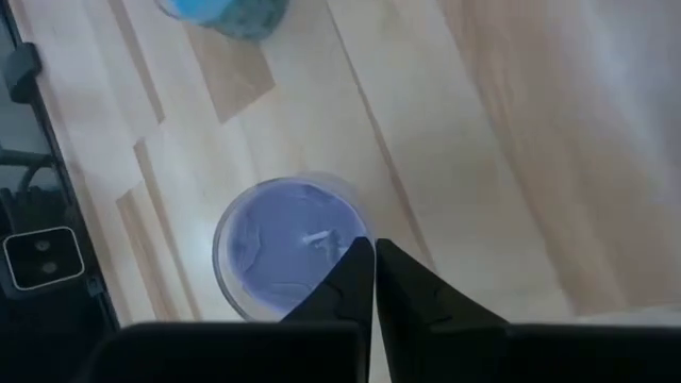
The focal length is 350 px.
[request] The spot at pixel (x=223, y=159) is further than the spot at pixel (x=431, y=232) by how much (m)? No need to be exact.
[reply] 0.05 m
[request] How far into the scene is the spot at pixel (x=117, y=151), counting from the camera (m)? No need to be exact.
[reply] 0.25 m
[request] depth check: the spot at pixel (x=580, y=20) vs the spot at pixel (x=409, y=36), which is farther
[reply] the spot at pixel (x=409, y=36)
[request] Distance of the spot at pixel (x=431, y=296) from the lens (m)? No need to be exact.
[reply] 0.07 m
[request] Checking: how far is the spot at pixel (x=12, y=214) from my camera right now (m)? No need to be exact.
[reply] 0.26 m
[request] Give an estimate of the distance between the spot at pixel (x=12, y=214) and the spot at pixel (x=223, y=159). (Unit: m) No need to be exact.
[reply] 0.20 m
